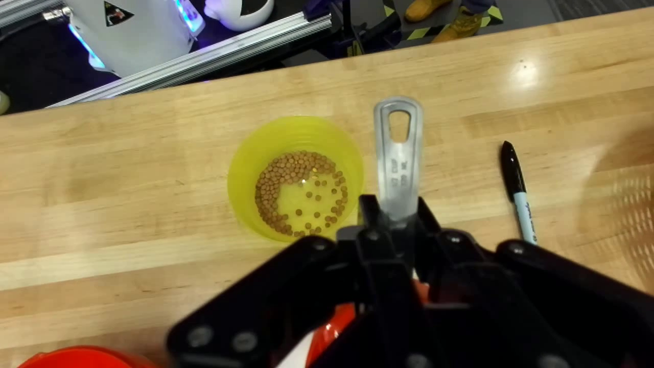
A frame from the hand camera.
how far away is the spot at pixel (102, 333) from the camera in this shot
13in
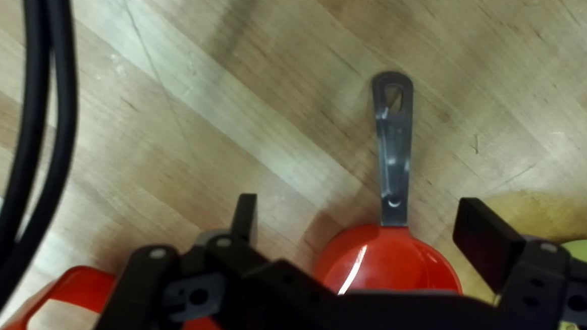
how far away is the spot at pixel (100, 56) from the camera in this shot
7in
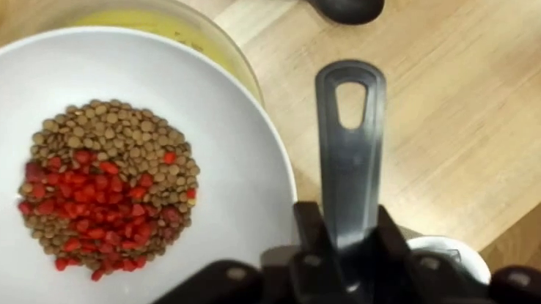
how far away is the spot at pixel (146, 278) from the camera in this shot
12in
